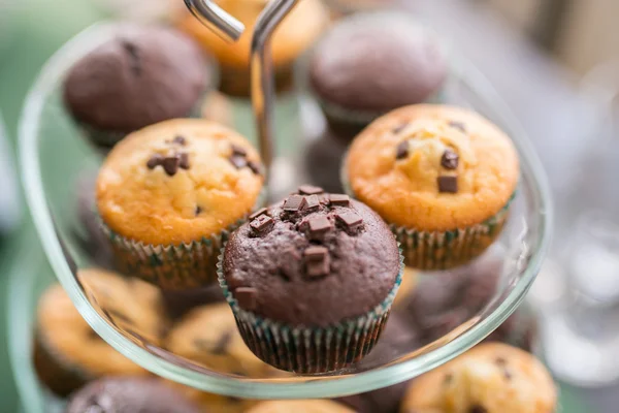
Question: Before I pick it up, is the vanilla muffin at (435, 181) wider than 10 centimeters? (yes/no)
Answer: No.

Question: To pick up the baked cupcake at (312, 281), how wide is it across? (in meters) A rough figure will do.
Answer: Roughly 0.07 meters.

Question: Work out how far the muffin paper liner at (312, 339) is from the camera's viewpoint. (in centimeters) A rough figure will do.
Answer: Roughly 33 centimeters.

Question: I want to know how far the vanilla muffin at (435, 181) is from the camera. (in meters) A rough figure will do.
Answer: Roughly 0.38 meters.

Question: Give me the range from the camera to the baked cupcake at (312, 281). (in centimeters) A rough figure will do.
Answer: Roughly 33 centimeters.

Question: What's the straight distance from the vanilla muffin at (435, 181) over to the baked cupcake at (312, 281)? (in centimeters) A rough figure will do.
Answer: Roughly 8 centimeters.

